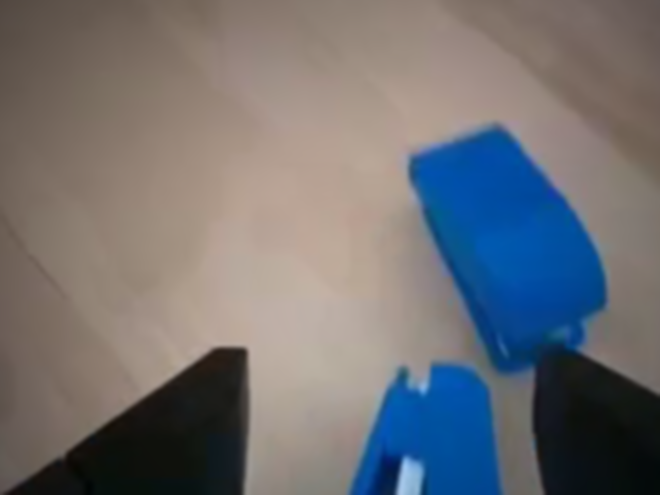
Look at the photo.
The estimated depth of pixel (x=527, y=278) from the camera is 5.5 in.
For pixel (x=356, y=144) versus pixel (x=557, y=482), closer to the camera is pixel (x=557, y=482).
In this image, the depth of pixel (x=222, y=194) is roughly 6.7 in.
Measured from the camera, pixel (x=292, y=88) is 7.1 in away.
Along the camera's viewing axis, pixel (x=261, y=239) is 6.5 in out.
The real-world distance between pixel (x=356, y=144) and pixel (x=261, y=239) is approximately 1.0 in.
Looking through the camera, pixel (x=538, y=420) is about 4.1 in away.
